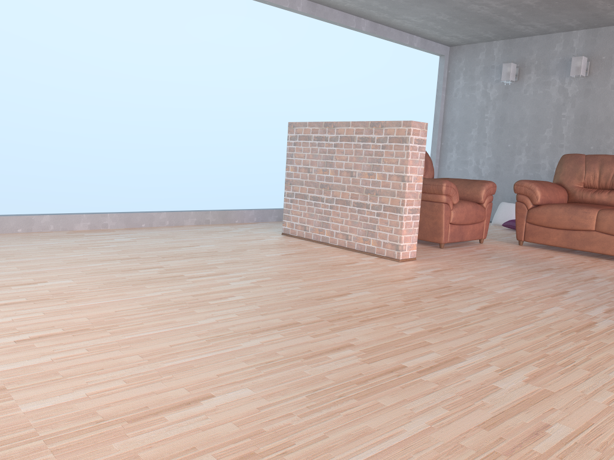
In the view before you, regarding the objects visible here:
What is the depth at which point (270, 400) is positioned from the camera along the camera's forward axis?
163cm

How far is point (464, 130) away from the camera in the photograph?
301 inches

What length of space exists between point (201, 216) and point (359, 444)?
4.22 meters

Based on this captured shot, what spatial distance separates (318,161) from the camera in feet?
15.2

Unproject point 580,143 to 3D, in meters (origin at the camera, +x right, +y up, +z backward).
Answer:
(3.34, 1.06, -6.48)

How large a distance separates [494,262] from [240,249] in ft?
6.70

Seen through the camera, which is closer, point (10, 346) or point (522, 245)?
point (10, 346)

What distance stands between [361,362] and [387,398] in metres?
0.30

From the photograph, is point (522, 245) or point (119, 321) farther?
point (522, 245)

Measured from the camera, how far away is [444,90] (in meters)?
7.82

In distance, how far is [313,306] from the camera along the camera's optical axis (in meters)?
2.67

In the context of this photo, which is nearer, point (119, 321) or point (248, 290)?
point (119, 321)

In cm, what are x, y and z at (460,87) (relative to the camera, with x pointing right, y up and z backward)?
(221, 205, -767)

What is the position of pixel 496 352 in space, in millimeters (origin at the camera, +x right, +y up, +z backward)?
(774, -502, -2176)

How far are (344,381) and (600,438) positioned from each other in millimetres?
768

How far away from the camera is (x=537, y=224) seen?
5.16 metres

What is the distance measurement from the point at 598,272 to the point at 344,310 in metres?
2.55

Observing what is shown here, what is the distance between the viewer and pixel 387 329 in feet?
7.82

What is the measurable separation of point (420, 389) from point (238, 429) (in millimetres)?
650

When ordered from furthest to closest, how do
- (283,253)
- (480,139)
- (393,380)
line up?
(480,139) > (283,253) > (393,380)

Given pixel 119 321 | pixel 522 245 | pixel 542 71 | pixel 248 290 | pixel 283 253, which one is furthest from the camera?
pixel 542 71

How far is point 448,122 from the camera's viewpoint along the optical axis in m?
7.84

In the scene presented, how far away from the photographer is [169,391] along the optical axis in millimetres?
1645
